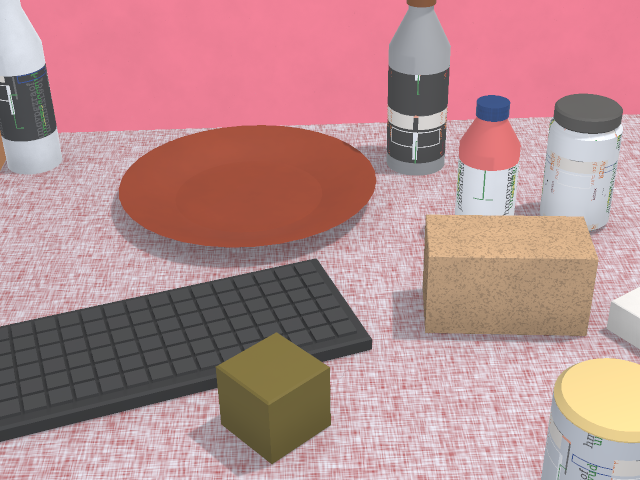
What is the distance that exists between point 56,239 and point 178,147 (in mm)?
192

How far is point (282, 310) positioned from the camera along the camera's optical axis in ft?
2.654

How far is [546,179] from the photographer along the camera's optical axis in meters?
0.930

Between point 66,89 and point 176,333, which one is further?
point 66,89

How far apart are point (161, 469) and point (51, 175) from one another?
0.484 metres

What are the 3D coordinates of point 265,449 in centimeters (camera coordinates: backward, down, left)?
(-67.7, 14.7, 3.8)

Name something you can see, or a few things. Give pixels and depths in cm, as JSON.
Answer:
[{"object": "bottle", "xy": [488, 161], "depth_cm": 87.1}, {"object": "plate", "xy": [247, 186], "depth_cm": 102.3}]

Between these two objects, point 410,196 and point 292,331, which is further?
point 410,196

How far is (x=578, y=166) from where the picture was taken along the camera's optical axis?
2.933ft

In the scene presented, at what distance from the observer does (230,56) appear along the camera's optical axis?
119.9 centimetres

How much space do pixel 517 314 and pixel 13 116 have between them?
57.6cm

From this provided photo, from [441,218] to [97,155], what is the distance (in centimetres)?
46.3

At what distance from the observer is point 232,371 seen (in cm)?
67.9

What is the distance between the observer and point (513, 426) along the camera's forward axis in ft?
2.325

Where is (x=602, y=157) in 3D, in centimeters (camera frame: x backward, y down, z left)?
(-88.9, -7.6, -26.0)

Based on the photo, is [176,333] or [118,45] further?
[118,45]

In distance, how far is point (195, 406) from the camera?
28.90 inches

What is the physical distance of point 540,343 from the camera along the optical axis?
79.2cm
